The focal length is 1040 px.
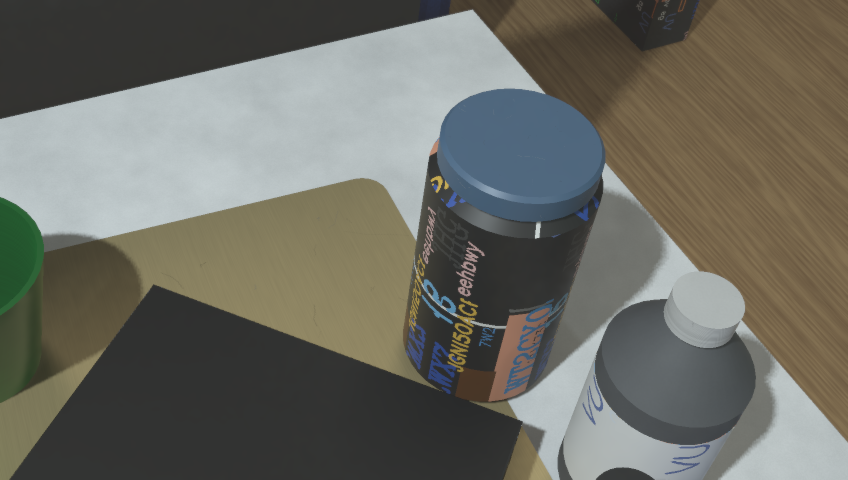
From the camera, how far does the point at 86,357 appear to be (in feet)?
1.768

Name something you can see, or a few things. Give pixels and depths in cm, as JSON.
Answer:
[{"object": "bottle", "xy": [663, 386], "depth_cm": 43.2}]

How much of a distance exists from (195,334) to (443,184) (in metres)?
0.148

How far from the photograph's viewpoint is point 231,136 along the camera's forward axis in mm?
662

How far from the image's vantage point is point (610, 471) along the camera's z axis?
38.2 cm

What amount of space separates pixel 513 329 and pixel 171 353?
16.4 cm

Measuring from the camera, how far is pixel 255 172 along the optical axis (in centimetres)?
64.3

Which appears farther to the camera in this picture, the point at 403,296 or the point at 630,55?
the point at 630,55

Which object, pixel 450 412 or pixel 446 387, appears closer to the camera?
pixel 450 412

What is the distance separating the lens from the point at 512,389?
0.538 m

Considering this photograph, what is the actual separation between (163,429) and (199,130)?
249 millimetres

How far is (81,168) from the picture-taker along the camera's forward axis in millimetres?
629

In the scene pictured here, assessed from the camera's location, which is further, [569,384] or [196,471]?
[569,384]

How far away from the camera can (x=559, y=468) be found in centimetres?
52.1

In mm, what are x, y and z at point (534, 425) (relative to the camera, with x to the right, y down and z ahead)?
(58, 97, 541)

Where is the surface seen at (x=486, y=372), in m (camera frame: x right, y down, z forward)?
(0.031, 0.066, 0.520)

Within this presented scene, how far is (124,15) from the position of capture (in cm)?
75.3

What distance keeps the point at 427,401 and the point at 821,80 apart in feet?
5.504
